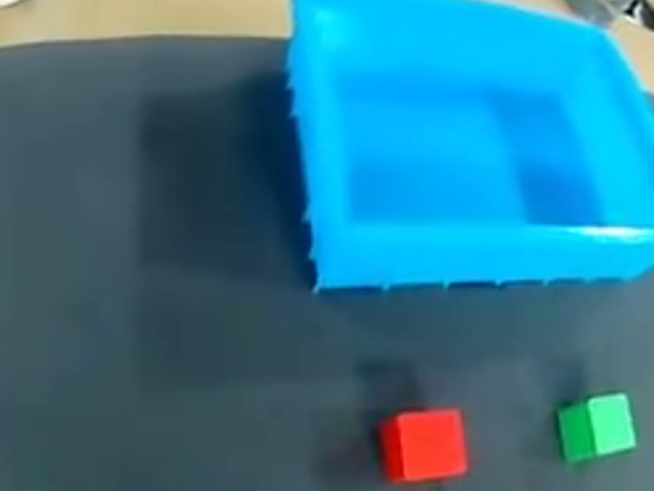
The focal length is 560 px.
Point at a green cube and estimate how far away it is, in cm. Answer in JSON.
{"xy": [594, 428], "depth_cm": 24.8}
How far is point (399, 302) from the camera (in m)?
0.29
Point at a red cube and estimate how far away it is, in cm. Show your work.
Location: (425, 450)
Edges: (424, 410), (424, 479)
Size in pixels = 479 - 410 = 69 px
Actual size ~ 3.1 cm
Depth = focal length * actual size / size in pixels = 560 * 3.1 / 69 = 25.2 cm
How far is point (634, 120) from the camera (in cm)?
29.0
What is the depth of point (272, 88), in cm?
33.1
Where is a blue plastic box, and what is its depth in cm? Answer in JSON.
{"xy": [483, 141], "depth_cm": 33.4}
